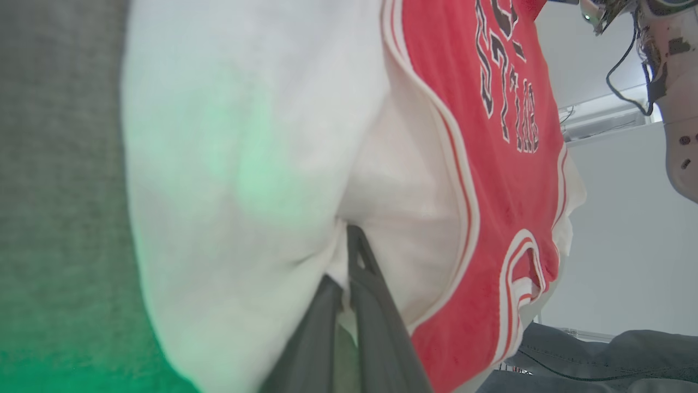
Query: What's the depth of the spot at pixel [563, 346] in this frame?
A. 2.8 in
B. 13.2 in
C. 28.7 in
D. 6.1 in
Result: C. 28.7 in
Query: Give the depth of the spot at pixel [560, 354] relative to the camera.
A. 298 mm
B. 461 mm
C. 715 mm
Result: C. 715 mm
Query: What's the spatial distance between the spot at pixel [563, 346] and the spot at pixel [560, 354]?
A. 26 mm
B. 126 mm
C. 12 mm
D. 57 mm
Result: A. 26 mm
